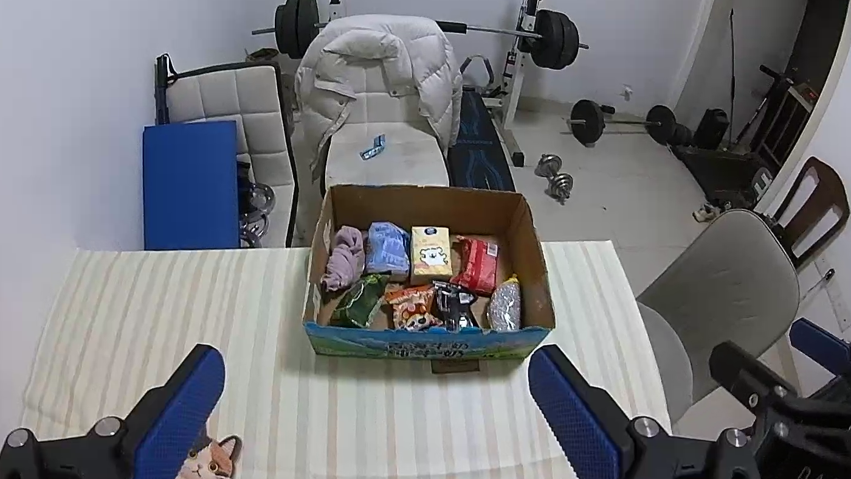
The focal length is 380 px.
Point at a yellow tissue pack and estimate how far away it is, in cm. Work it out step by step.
Position in the image: (431, 254)
Opposite edges: (411, 252), (451, 252)
Span in pixels = 451 − 411 = 40 px
Physical span ≈ 6.3 cm
Depth = focal length × physical span / span in pixels = 380 × 6.3 / 40 = 59.9 cm
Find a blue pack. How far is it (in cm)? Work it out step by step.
Position in the image: (388, 247)
Opposite edges: (367, 248), (409, 252)
Span in pixels = √((409 − 367)² + (252 − 248)²) = 42 px
Physical span ≈ 6.6 cm
Depth = focal length × physical span / span in pixels = 380 × 6.6 / 42 = 59.7 cm
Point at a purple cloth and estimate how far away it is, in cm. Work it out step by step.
Position in the image: (343, 256)
Opposite edges: (336, 292), (356, 228)
Span in pixels = √((356 − 336)² + (292 − 228)²) = 67 px
Physical span ≈ 10.5 cm
Depth = focal length × physical span / span in pixels = 380 × 10.5 / 67 = 59.6 cm
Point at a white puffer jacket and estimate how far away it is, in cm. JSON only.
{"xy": [433, 63], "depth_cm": 116.6}
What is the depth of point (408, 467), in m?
0.41
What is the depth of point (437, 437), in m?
0.44
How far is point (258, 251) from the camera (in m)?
0.63
